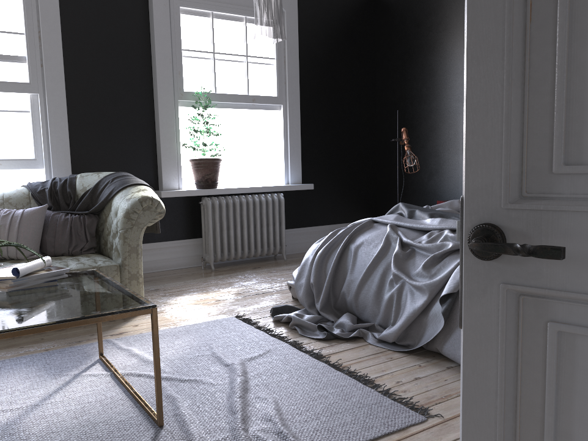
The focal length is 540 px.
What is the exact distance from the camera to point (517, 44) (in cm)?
107

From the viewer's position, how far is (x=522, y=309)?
1.12 metres

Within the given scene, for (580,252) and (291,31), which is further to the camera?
(291,31)

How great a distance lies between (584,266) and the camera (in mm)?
1014

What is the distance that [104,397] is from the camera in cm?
275

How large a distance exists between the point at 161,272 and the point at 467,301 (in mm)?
5246

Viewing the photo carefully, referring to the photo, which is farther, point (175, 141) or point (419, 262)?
point (175, 141)

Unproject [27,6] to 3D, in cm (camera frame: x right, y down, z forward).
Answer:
(-251, -202, 517)

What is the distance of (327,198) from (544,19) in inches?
250

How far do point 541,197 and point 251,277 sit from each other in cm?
473

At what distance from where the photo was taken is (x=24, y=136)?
17.4ft

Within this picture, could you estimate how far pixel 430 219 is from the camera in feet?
13.2

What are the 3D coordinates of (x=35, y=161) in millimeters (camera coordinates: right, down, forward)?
(-2538, -575, 5341)

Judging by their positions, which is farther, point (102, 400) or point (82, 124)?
point (82, 124)

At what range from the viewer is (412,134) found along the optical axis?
7.19 meters

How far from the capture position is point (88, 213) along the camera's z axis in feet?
15.4

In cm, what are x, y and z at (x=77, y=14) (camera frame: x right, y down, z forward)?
(-218, -207, 551)

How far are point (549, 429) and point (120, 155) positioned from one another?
5.43m

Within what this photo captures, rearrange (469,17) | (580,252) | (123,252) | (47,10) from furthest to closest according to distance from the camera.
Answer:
(47,10) > (123,252) > (469,17) > (580,252)

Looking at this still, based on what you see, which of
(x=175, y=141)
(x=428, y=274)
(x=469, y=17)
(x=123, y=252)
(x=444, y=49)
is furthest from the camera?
(x=444, y=49)

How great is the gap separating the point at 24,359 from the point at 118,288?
1.13 meters

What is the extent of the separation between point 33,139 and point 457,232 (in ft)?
16.8

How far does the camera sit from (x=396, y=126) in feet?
24.4
